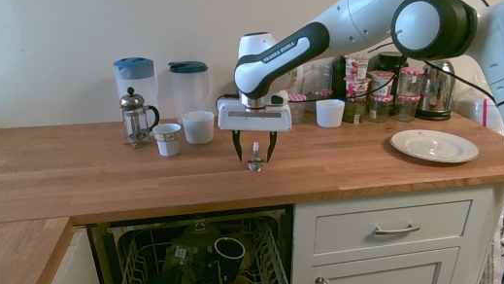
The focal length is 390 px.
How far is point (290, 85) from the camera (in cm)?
92.2
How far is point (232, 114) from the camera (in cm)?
104.4
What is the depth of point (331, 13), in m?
0.733
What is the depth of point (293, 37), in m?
0.761
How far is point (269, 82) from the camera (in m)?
0.832
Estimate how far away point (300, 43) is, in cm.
75.6
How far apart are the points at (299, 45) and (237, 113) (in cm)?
33.0
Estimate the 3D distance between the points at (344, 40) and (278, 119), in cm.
34.4
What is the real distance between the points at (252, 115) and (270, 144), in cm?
9.8
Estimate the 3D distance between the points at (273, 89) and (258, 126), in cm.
18.4
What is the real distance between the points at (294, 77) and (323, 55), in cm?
15.8
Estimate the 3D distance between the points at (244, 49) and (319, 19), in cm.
25.7
